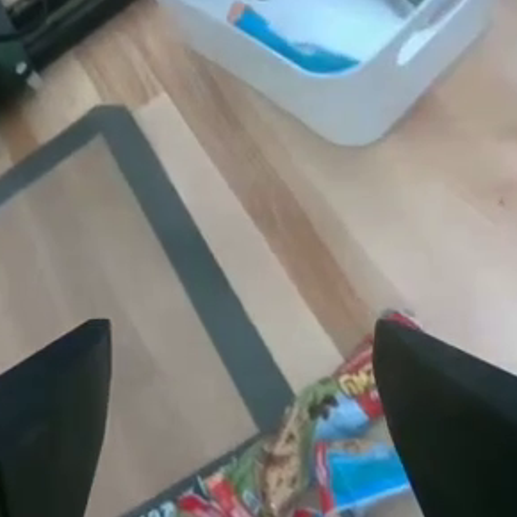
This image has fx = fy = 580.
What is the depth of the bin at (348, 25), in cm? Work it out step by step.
Actual size ≈ 18.2 cm
Edges: (180, 32), (478, 32)
Size in the image = 478 - 180 = 298 px
Depth = focal length · actual size / size in the image = 580 · 18.2 / 298 = 35.4 cm
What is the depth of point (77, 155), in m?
0.428
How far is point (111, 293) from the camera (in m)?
0.370
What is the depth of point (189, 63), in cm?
42.1
